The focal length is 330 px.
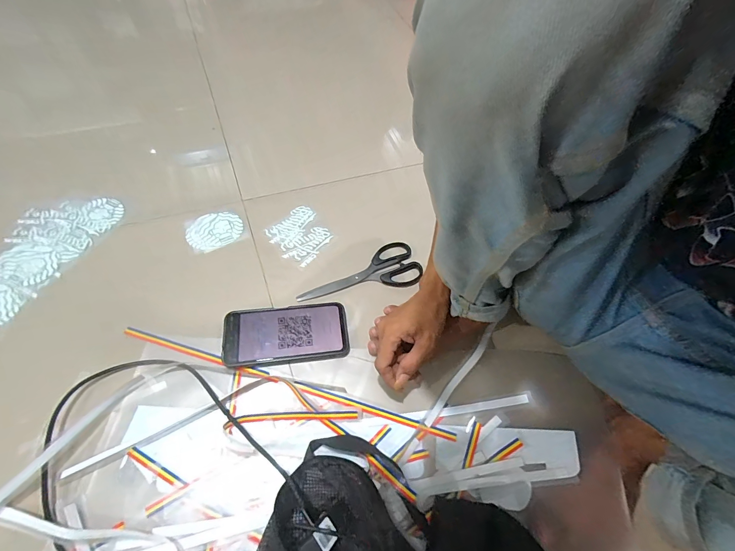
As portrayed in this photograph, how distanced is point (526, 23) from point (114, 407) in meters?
0.530

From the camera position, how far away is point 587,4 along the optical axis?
98 millimetres

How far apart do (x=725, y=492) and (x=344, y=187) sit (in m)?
0.603

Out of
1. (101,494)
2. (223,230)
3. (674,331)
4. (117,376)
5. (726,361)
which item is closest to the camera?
(726,361)

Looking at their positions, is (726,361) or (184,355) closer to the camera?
(726,361)

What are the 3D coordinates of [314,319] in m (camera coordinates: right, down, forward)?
(-0.076, 0.064, 0.476)

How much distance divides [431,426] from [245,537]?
0.792 ft

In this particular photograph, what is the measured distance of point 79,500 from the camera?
1.188 ft

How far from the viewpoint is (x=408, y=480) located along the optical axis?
396 mm

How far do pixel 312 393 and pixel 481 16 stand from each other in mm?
418

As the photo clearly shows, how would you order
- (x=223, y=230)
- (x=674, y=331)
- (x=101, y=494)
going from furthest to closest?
1. (x=223, y=230)
2. (x=101, y=494)
3. (x=674, y=331)

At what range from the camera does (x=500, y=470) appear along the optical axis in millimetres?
398

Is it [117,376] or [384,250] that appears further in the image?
[384,250]

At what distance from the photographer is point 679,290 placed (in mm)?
278

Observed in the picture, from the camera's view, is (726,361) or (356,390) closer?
(726,361)

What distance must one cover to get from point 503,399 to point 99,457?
0.493 meters

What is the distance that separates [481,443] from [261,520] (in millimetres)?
272

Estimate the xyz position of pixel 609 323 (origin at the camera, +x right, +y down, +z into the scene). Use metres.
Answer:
(0.240, 0.048, 0.326)

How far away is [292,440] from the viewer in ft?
1.324

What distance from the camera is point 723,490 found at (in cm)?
27.5

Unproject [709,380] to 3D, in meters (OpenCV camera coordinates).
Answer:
(0.275, 0.085, 0.265)

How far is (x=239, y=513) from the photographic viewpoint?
362 millimetres

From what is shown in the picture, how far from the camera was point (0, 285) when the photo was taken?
48.8 cm
